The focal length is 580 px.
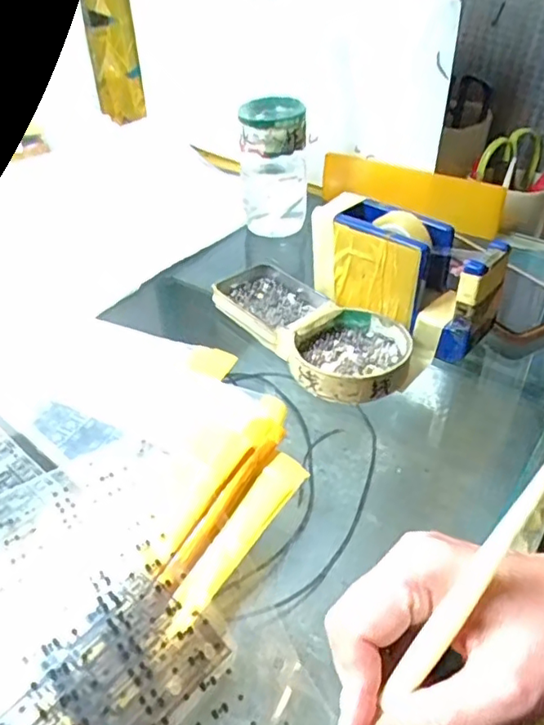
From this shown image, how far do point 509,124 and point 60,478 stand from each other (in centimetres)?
62.4

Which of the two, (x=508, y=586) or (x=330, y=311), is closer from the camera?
(x=508, y=586)

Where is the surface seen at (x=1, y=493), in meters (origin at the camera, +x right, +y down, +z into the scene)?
(-0.137, 0.066, 0.293)

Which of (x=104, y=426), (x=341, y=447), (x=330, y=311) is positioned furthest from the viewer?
(x=341, y=447)

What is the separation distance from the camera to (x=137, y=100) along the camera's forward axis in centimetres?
78.1

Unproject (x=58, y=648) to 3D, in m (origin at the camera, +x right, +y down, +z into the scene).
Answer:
(-0.086, 0.116, 0.234)

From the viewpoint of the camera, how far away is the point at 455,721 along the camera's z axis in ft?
0.65

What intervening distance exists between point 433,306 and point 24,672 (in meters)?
0.33

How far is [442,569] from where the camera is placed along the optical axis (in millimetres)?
221

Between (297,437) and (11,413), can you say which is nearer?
(11,413)

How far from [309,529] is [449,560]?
0.30 metres

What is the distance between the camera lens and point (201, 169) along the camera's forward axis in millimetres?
717

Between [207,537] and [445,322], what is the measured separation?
0.23 m

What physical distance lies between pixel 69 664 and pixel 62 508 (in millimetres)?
73

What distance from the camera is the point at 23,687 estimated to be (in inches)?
8.77

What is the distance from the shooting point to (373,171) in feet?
1.97

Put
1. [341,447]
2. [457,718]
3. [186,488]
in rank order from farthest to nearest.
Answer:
1. [341,447]
2. [186,488]
3. [457,718]

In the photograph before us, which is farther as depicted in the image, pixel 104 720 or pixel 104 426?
pixel 104 426

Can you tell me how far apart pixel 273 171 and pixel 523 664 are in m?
0.48

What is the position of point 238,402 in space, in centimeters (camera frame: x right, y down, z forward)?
(-2.0, 2.5, 35.2)

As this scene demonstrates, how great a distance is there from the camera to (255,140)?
51.3cm

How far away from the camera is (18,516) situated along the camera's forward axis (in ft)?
0.92

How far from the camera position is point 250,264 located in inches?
23.93
